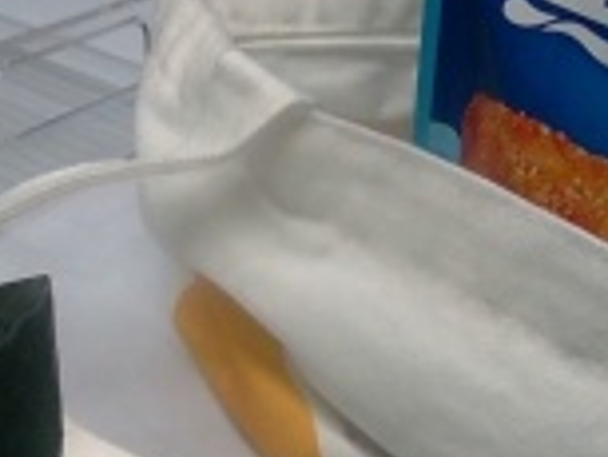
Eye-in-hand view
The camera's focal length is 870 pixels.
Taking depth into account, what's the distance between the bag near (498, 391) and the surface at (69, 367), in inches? Roughly 6.7 inches.
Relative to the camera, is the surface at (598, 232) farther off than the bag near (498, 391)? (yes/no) Yes.
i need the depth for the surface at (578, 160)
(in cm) Roughly 21.8 centimeters.
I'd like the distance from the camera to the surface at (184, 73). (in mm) Roughly 254 millimeters.
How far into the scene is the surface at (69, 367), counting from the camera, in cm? Roughly 29.6 centimeters.
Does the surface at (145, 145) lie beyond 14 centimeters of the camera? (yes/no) Yes.
